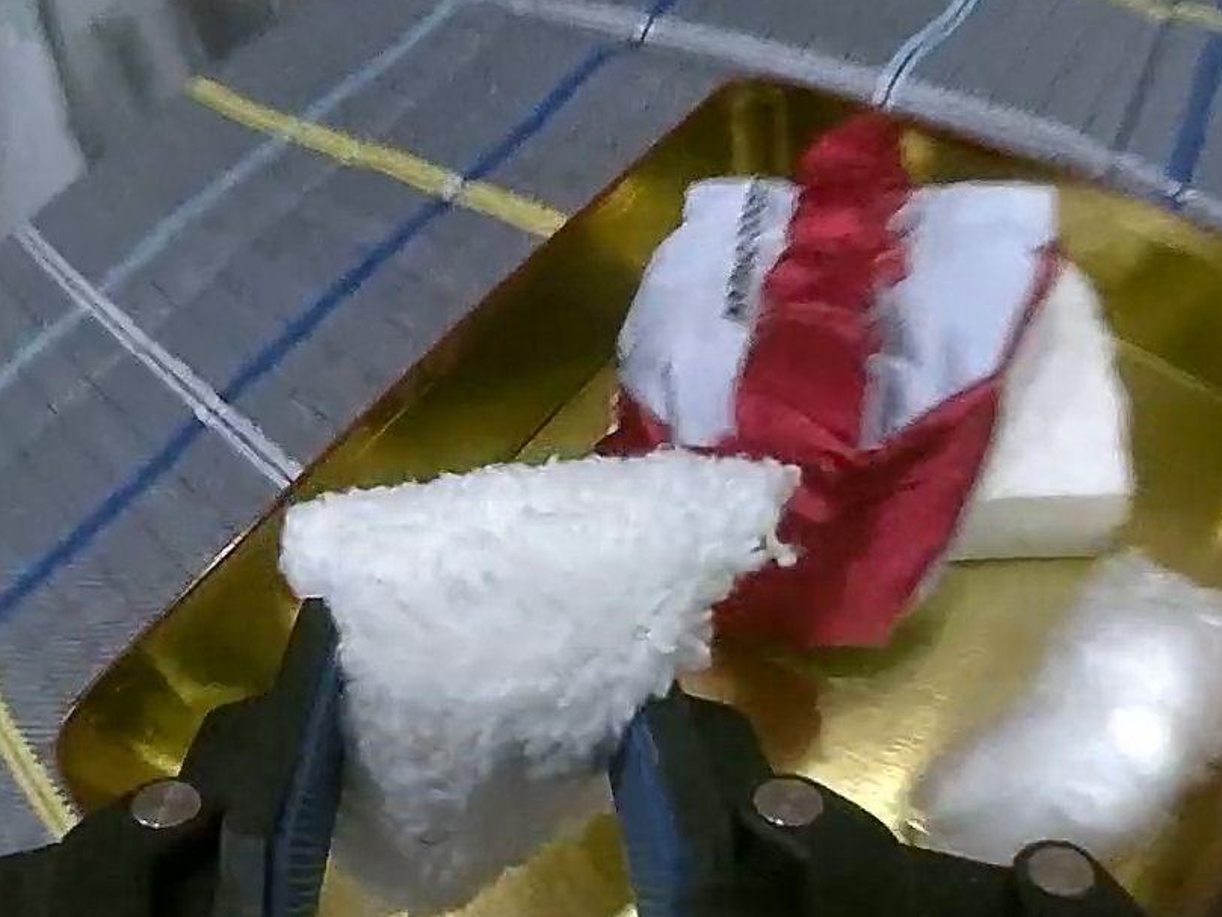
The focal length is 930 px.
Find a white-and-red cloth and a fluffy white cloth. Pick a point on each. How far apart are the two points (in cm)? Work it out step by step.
White-and-red cloth: at (830, 321), depth ≈ 15.3 cm
Fluffy white cloth: at (511, 614), depth ≈ 10.6 cm
Difference in the image plane ≈ 6.8 cm
Depth difference = 15.3 - 10.6 = 4.7 cm
Straight-line distance = √(difference in the image plane² + depth difference²) = √(6.8² + 4.7²) = 8.3 cm
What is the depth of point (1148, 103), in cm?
23.8
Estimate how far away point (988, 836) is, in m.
0.12
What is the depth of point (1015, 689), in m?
0.16
